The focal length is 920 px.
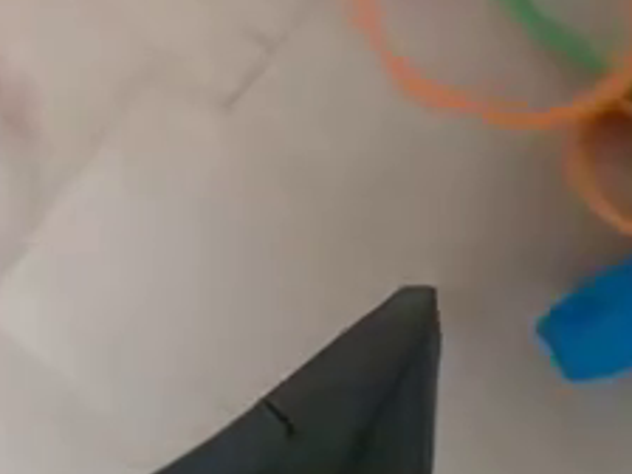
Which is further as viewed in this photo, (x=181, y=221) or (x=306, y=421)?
(x=181, y=221)

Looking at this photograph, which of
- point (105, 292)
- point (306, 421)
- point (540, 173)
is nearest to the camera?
point (306, 421)

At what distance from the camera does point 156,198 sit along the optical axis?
12.5 cm

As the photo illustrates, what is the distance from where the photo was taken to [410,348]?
86mm

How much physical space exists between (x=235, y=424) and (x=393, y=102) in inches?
1.99

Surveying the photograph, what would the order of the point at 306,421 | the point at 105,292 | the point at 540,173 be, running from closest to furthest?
1. the point at 306,421
2. the point at 540,173
3. the point at 105,292

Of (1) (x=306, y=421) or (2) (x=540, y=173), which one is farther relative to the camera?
(2) (x=540, y=173)

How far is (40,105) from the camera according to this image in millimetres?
128

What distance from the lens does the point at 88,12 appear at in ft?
0.400

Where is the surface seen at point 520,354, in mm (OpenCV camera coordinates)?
(26, 15, 113)

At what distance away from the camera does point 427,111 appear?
0.357 feet

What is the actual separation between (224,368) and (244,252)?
1.7 centimetres

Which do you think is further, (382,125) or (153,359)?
(153,359)

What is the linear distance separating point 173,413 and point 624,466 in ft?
0.202

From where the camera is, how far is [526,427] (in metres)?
0.115

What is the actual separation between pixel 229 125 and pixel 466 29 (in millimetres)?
33

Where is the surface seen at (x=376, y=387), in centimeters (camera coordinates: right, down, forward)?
(0.5, 1.3, 7.8)

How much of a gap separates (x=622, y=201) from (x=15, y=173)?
0.266ft

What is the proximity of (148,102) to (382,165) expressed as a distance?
32 mm

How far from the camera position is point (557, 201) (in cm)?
10.6

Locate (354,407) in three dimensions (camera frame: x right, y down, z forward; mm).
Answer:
(3, 14, 75)

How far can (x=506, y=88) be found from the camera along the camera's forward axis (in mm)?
104

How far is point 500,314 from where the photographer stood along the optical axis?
0.112 meters
